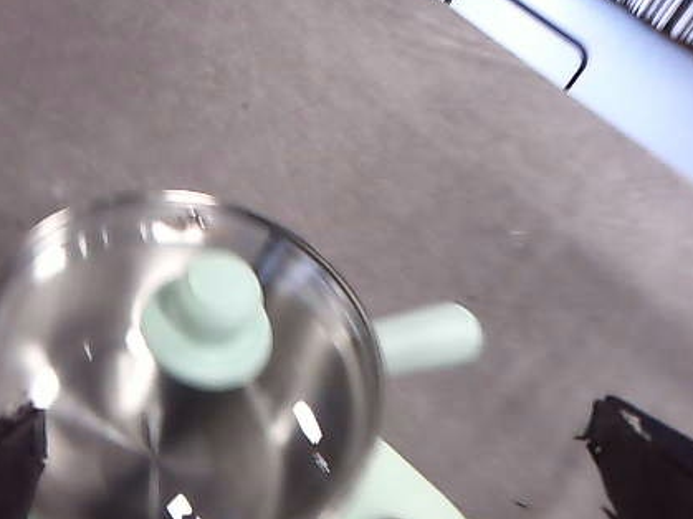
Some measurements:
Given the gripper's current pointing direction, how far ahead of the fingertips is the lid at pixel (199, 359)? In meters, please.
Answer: roughly 0.130 meters
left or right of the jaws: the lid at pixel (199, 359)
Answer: left
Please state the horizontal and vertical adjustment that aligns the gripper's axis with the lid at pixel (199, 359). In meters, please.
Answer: 0.044 meters to the left, then 0.061 meters down
